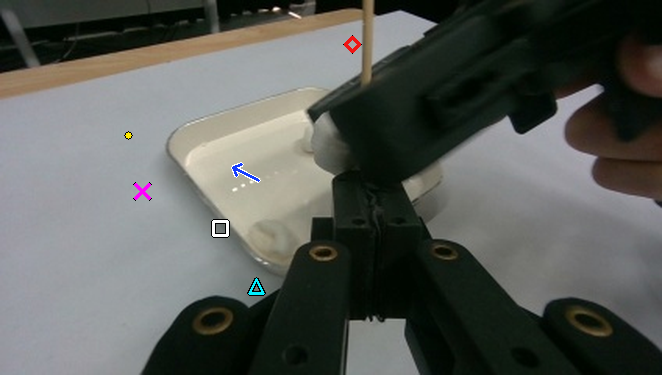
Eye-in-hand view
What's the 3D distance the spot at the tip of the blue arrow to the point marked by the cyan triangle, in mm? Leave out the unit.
93
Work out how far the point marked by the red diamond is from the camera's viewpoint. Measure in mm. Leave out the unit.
432
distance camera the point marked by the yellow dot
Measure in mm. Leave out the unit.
253
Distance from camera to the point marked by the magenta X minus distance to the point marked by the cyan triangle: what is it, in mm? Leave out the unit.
39
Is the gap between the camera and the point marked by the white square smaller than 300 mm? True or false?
True
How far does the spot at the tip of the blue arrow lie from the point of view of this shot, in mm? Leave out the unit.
236
